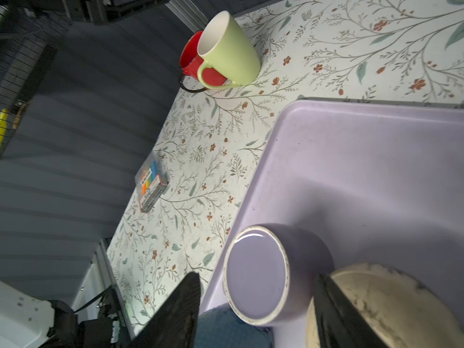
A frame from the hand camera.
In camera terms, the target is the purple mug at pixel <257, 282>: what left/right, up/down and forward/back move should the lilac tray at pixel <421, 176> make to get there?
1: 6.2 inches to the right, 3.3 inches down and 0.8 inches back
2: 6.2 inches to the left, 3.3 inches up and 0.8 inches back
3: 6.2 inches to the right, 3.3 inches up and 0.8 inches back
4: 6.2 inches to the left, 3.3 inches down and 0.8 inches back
4
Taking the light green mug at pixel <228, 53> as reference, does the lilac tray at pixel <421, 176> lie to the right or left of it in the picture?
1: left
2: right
2
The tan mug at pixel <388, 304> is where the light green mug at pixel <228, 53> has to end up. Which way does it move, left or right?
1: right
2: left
1
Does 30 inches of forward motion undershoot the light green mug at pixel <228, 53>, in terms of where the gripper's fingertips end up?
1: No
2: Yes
1
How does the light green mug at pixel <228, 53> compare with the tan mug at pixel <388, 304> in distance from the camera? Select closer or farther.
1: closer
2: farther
2
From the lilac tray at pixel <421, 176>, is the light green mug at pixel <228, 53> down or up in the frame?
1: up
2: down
1
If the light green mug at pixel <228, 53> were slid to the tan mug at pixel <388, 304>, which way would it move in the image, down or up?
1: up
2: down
2
